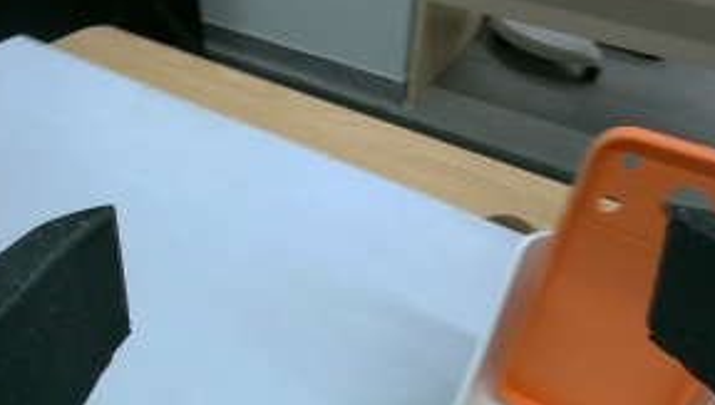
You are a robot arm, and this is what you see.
Query: I'd like the distance from the camera to pixel 621,356. Use inches. Round it. Answer in JSON.
Result: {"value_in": 10}
Query: How much distance separates the camera from pixel 356,319 (inches)? Round it. Answer in JSON.
Result: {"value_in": 13}
Query: What's the distance from my viewpoint to pixel 98,11 (inches)? Round it. Answer in JSON.
Result: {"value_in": 53}
Query: Is pixel 651,65 farther from the camera than pixel 323,108, or is it the other way around? Answer in JSON.
Result: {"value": "pixel 651,65"}
